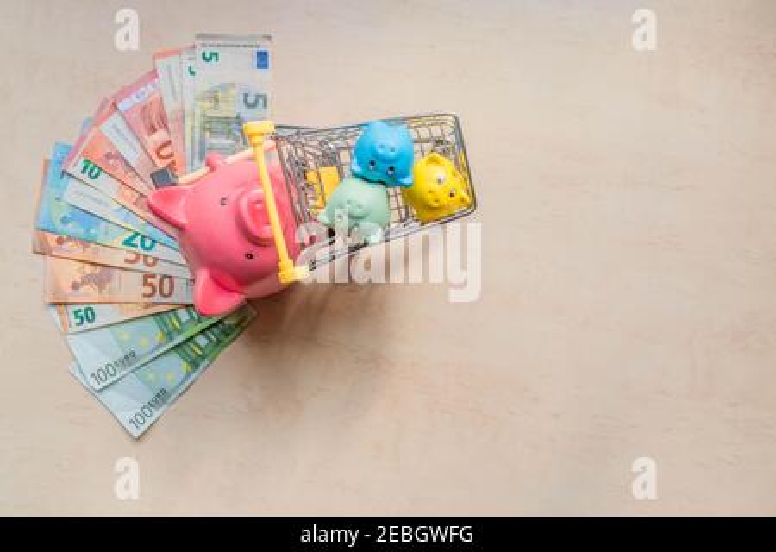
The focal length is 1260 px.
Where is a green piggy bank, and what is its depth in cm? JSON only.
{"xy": [357, 209], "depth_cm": 82.8}
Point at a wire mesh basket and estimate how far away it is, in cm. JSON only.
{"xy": [333, 166], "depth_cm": 89.2}
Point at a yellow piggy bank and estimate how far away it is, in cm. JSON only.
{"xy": [437, 188], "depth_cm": 84.0}
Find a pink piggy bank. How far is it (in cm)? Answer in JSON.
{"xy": [228, 232], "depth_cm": 85.0}
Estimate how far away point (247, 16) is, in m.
0.956
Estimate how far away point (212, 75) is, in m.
0.945
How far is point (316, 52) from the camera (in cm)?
96.0
